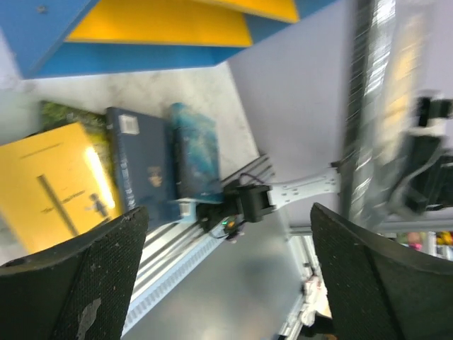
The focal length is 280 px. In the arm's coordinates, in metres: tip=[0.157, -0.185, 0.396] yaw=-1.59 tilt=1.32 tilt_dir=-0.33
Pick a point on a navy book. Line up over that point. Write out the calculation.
Navy book: pixel (140, 136)
Spot straight below the gripper: (34, 235)
Offset right in the picture ≈ 0.140 m
Offset up in the picture ≈ 0.189 m
Picture right, in the arm's axes = (cos(yaw), sin(yaw)) = (cos(-1.59), sin(-1.59)) = (-0.019, -1.000)
Picture up, in the arm's axes = (-sin(yaw), cos(yaw)) = (1.000, -0.019)
Move = offset right × picture right + offset up × picture up = 0.140 × (-0.019, -1.000) + 0.189 × (1.000, -0.019) = (0.186, -0.144) m
Goal = tip + move = (0.157, -0.185) + (0.186, -0.144) = (0.343, -0.329) m
Length of the move = √(0.186² + (-0.144)²) = 0.235 m
Already lined up (within 0.02 m)? 0.235 ≥ 0.02, so no
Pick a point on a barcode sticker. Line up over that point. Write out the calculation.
Barcode sticker: pixel (128, 122)
Spot straight below the gripper: (34, 235)
Offset right in the picture ≈ 0.109 m
Offset up in the picture ≈ 0.203 m
Picture right, in the arm's axes = (cos(yaw), sin(yaw)) = (cos(-1.59), sin(-1.59)) = (-0.019, -1.000)
Picture up, in the arm's axes = (-sin(yaw), cos(yaw)) = (1.000, -0.019)
Move = offset right × picture right + offset up × picture up = 0.109 × (-0.019, -1.000) + 0.203 × (1.000, -0.019) = (0.201, -0.113) m
Goal = tip + move = (0.157, -0.185) + (0.201, -0.113) = (0.358, -0.298) m
Length of the move = √(0.201² + (-0.113)²) = 0.231 m
Already lined up (within 0.02 m)? 0.231 ≥ 0.02, so no
